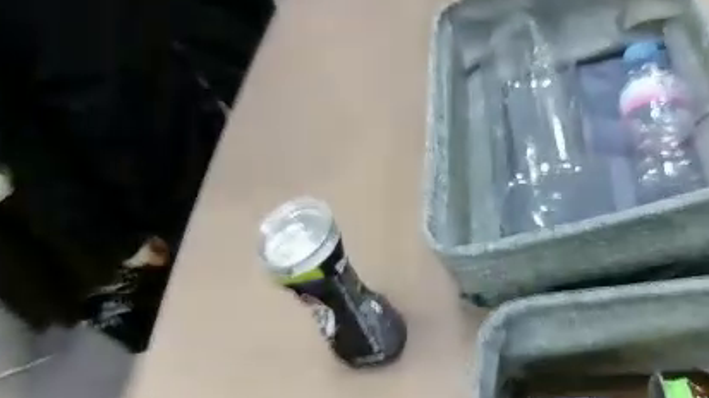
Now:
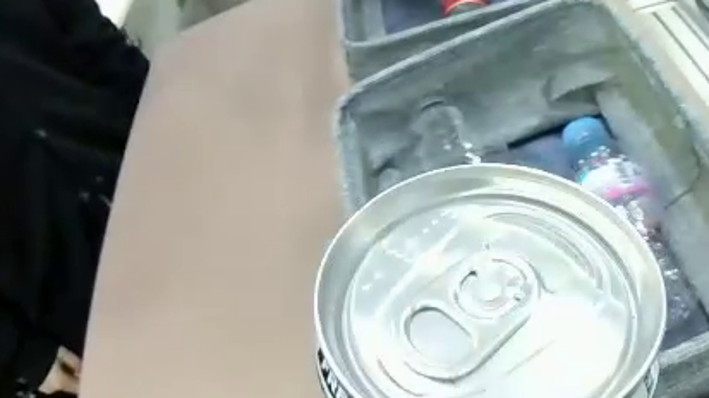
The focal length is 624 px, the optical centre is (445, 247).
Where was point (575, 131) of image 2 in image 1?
[634, 50]
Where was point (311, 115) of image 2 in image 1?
[424, 27]
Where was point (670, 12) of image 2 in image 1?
out of view
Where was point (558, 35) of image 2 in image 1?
out of view
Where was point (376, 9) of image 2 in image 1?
out of view
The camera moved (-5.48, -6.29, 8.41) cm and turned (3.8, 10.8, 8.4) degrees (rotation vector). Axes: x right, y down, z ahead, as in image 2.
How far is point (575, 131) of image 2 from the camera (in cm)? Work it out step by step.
Same point in image 1: (634, 50)
Lens distortion: too large to triangulate
Depth ≈ 44.2 cm
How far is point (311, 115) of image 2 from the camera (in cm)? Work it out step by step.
Same point in image 1: (424, 27)
Lens distortion: too large to triangulate
Depth ≈ 61.1 cm
